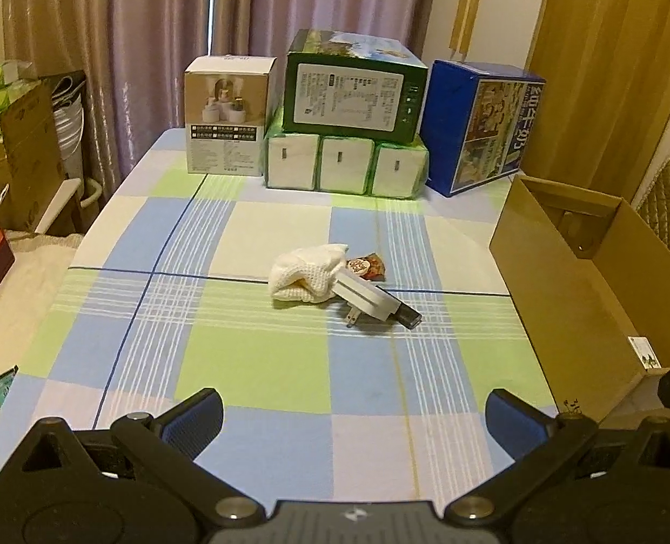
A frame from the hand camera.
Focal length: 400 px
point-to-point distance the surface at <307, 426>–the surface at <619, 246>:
53.8cm
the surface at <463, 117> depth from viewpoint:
58.9cm
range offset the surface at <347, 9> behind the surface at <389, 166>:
67.3cm
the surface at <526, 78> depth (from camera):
62.9cm
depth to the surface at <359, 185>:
63.8cm
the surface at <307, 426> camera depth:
33.8cm
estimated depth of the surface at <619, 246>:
52.1cm
